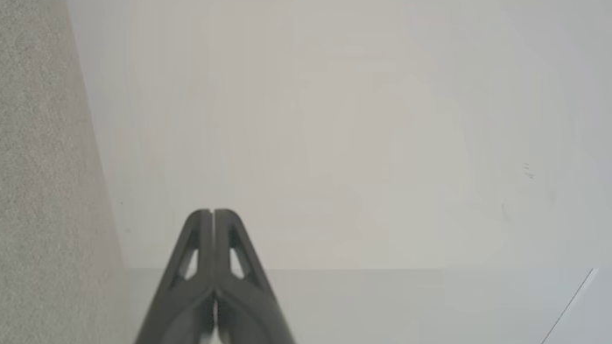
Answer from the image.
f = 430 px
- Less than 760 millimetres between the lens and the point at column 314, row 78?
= yep
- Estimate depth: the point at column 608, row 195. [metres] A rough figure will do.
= 0.59
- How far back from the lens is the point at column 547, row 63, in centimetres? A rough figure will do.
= 48
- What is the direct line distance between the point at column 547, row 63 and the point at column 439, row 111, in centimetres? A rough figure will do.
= 11
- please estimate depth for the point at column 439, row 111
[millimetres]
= 504
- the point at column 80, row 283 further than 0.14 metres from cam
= yep
